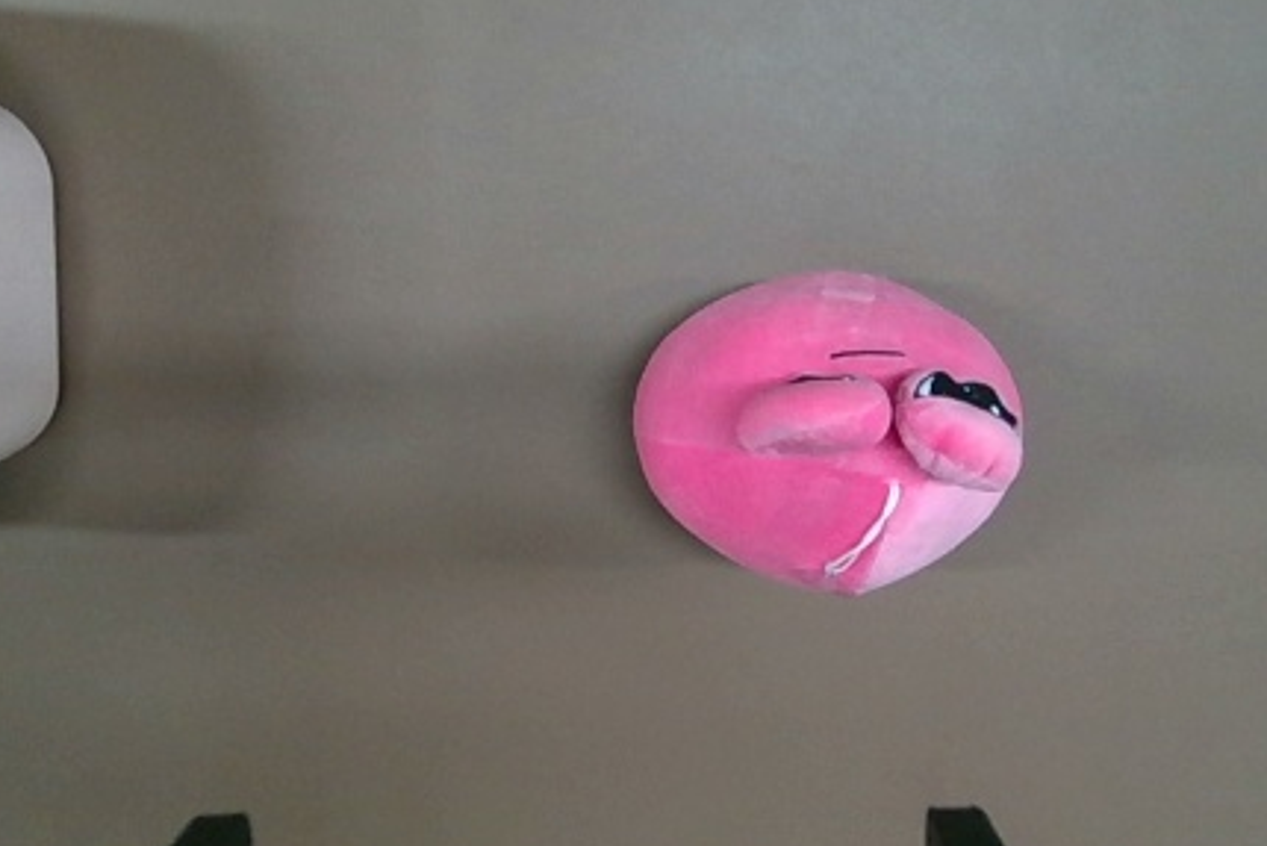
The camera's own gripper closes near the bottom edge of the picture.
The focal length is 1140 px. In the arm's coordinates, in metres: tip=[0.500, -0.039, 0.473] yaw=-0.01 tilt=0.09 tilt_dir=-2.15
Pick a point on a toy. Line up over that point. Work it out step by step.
Toy: at (835, 431)
Where the gripper would land: (674, 389)
Offset right in the image ≈ 0.066 m
Offset up in the image ≈ 0.000 m
Image right, in the arm's axes = (cos(yaw), sin(yaw)) = (cos(-0.01), sin(-0.01)) = (1.000, -0.010)
Image up, in the arm's axes = (-sin(yaw), cos(yaw)) = (0.010, 1.000)
Move = offset right × image right + offset up × image up = 0.066 × (1.000, -0.010) + 0.000 × (0.010, 1.000) = (0.066, -0.001) m
Goal = tip + move = (0.500, -0.039) + (0.066, -0.001) = (0.566, -0.040) m
Distance to move = √(0.066² + (-0.001)²) = 0.066 m
Lined up already (within 0.02 m)? 0.066 ≥ 0.02, so no
